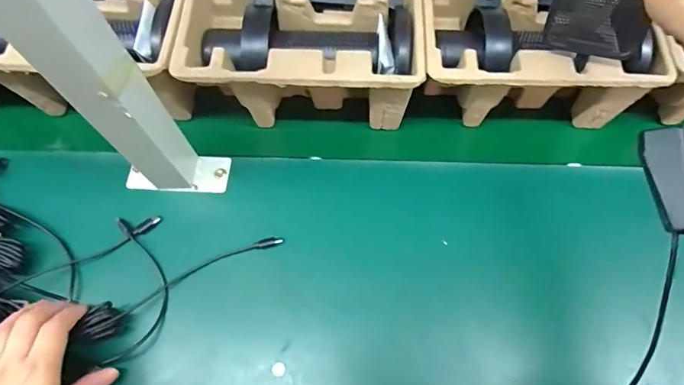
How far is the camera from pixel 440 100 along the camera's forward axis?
50.1 cm

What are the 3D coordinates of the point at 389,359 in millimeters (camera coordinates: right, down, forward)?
(49, 166, 442)

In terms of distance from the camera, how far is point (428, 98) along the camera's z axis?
1.649ft

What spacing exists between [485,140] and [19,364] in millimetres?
478

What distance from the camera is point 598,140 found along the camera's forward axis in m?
0.483

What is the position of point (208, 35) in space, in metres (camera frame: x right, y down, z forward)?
(-0.131, -0.156, 0.436)

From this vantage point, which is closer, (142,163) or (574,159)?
(142,163)

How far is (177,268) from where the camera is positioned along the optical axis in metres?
0.421

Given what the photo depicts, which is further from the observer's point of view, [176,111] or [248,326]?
[176,111]

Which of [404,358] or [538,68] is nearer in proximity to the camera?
[538,68]

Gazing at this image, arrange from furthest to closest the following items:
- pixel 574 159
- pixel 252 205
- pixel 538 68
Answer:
pixel 574 159, pixel 252 205, pixel 538 68

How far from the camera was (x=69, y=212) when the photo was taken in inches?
18.71

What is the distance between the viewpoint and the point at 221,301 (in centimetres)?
41.6

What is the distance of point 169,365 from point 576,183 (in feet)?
1.397

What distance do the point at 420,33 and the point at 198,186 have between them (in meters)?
0.266

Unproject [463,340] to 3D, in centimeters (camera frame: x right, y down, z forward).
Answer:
(12.6, 15.1, 45.1)

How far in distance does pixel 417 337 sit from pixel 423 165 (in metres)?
0.178

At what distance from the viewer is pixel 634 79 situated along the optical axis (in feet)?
1.247

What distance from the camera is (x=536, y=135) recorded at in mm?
503

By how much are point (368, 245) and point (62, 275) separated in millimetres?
286

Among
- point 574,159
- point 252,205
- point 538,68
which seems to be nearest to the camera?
point 538,68

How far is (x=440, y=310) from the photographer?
460 mm

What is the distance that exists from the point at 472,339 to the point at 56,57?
0.424 m
